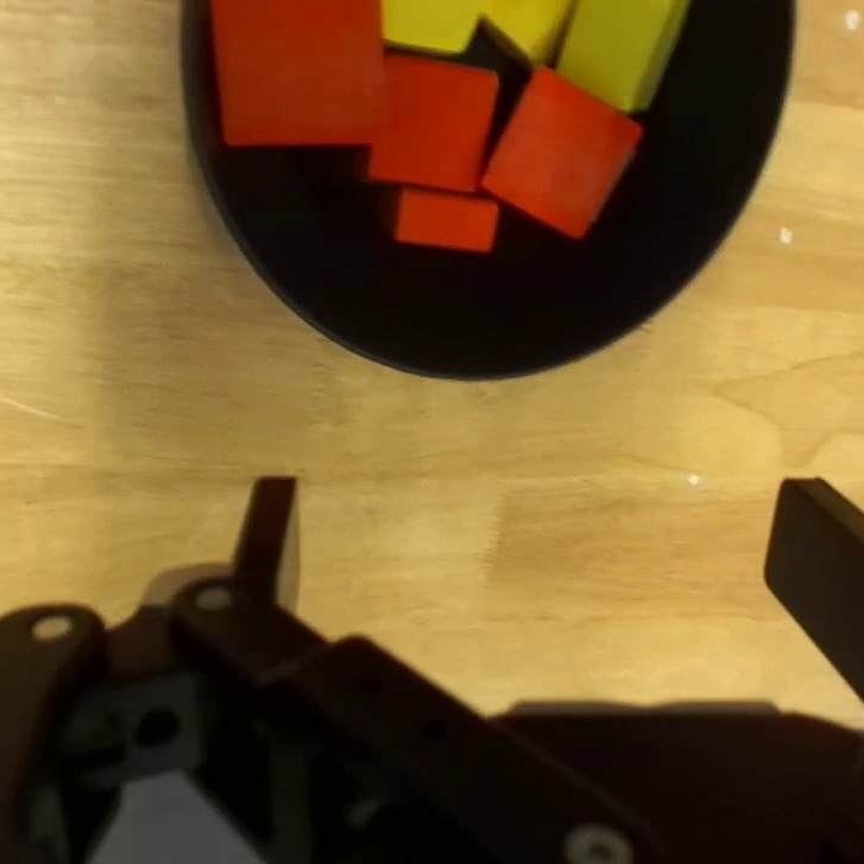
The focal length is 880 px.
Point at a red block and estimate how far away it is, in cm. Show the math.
Position in the image: (299, 46)
Opposite edges: (217, 73), (382, 71)
Span in pixels = √((382 − 217)² + (73 − 71)²) = 165 px
Actual span ≈ 4.6 cm
Depth = focal length × actual span ÷ span in pixels = 880 × 4.6 ÷ 165 = 24.5 cm
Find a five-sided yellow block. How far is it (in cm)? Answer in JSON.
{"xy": [613, 55], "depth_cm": 27.2}
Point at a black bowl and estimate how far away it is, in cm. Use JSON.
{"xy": [443, 313], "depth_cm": 29.1}
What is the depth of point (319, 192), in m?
0.290
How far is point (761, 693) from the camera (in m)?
0.448
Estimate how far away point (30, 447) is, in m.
0.317
